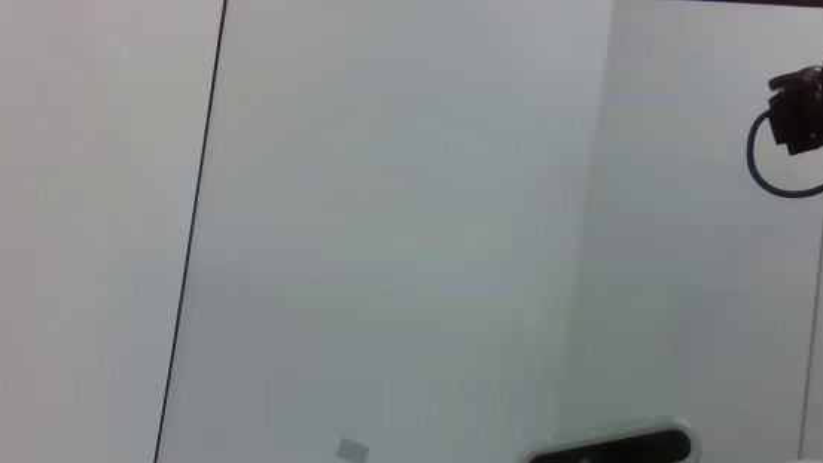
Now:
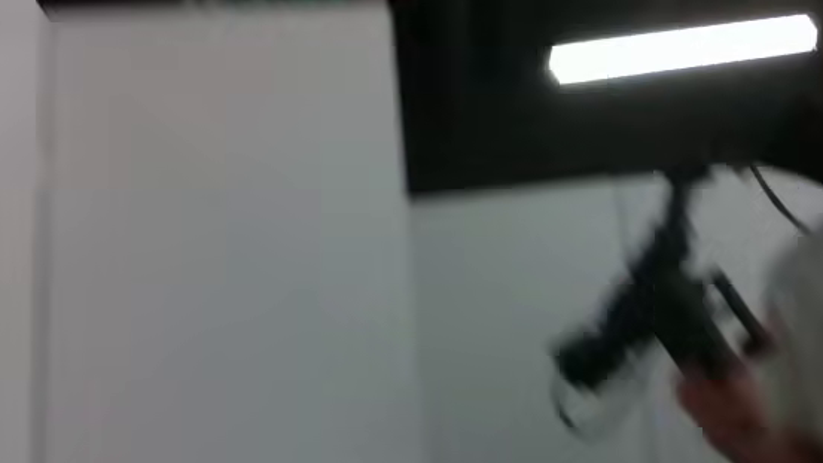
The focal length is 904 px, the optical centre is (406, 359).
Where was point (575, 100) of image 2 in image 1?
out of view
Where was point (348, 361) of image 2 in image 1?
[511, 56]
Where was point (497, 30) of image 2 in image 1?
out of view
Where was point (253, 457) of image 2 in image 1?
[391, 134]
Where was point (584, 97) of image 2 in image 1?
out of view
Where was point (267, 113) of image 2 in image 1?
out of view
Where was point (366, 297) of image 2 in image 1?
out of view
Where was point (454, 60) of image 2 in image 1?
out of view
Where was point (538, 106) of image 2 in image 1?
out of view
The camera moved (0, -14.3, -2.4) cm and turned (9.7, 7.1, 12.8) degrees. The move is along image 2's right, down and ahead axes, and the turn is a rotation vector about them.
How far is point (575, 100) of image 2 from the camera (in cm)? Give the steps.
Same point in image 1: out of view, so can't triangulate
Depth by eye ≈ 316.1 cm
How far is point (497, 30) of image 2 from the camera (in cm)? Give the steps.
Same point in image 1: out of view, so can't triangulate
Depth by eye ≈ 301.8 cm
